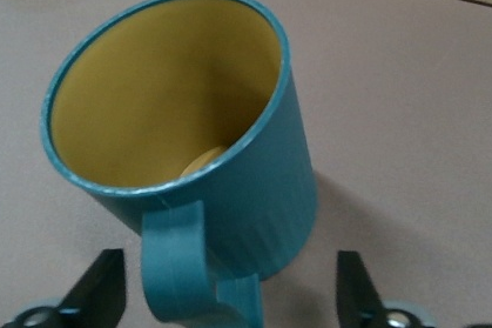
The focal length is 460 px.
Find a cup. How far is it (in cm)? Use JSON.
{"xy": [173, 119], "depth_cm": 21.2}
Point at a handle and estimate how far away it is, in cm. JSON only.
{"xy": [222, 312], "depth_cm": 12.8}
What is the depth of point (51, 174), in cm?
25.8
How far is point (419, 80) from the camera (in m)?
0.24
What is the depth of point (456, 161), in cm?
20.7
